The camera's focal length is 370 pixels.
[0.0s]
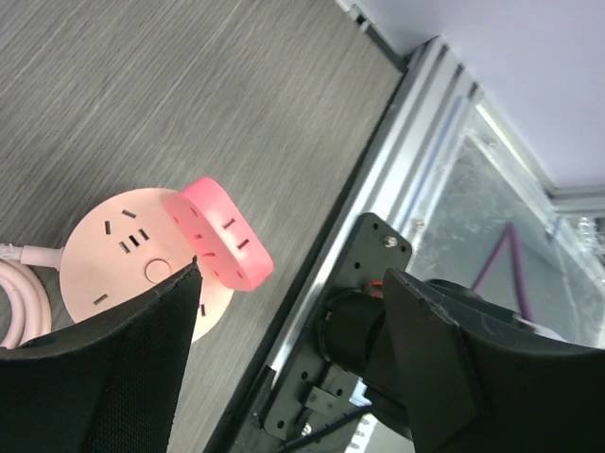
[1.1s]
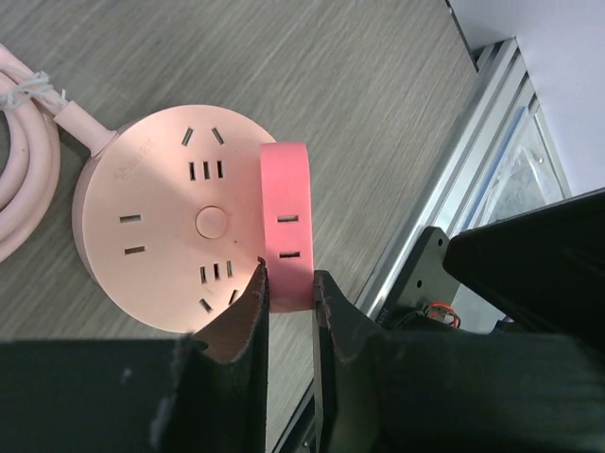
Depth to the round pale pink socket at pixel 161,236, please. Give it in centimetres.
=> 15.0 centimetres
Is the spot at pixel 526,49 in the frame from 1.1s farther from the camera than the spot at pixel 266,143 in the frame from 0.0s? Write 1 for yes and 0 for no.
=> 1
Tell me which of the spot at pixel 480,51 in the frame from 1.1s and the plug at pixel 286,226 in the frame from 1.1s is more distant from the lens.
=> the spot at pixel 480,51 in the frame from 1.1s
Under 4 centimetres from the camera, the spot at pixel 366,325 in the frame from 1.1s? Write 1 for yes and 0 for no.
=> 0
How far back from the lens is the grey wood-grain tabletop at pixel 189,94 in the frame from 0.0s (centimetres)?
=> 26.0 centimetres
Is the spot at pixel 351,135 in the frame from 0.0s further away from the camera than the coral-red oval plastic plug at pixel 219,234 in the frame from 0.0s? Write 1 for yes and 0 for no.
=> 1
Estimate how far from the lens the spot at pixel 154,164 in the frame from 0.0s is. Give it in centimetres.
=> 24.8 centimetres
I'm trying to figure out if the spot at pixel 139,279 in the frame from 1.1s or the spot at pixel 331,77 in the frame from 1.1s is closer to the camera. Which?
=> the spot at pixel 139,279 in the frame from 1.1s
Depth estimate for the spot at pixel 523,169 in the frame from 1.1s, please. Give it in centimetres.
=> 39.7 centimetres
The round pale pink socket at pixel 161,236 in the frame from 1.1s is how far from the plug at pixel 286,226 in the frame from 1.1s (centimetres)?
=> 5.7 centimetres
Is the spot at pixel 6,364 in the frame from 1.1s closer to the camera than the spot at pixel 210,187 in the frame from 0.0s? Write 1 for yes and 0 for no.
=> 1
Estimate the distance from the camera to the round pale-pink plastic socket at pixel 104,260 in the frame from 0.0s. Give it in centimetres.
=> 20.6 centimetres
